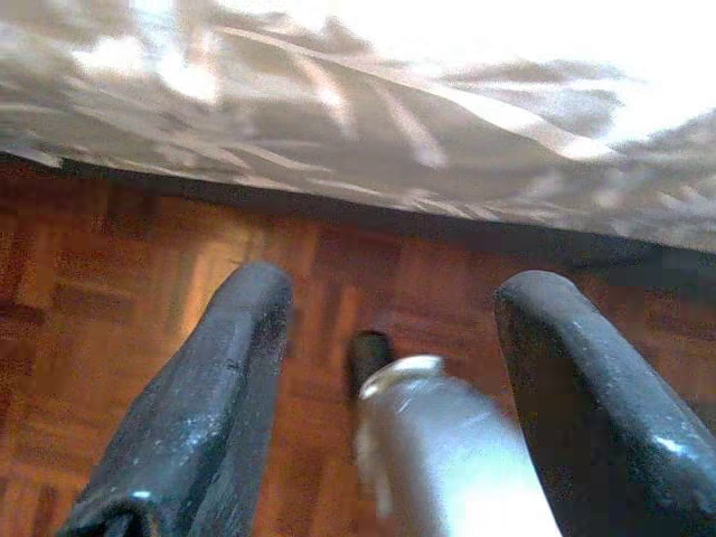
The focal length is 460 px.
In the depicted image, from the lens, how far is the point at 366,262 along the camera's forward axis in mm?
674

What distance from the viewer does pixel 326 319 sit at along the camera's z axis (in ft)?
2.200

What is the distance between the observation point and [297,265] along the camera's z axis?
672mm

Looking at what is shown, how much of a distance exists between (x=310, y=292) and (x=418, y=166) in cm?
38.8

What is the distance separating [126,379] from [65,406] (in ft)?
0.313

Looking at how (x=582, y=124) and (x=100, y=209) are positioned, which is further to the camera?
(x=100, y=209)

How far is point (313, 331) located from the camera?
66.9 cm

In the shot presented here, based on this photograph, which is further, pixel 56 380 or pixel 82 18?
pixel 56 380

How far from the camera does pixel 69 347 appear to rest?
0.656 metres

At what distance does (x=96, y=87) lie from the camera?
0.291 m

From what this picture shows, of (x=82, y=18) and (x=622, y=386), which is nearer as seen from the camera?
(x=622, y=386)

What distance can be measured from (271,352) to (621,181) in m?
0.299

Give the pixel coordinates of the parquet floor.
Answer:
(113,292)

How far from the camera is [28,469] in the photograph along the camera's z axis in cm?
64.6

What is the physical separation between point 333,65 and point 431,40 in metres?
0.055

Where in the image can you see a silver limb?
(448, 446)

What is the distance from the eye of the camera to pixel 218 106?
11.33 inches

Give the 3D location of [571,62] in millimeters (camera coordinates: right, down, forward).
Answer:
(115, -113, 241)

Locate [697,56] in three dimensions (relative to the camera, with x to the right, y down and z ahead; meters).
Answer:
(0.184, -0.116, 0.241)
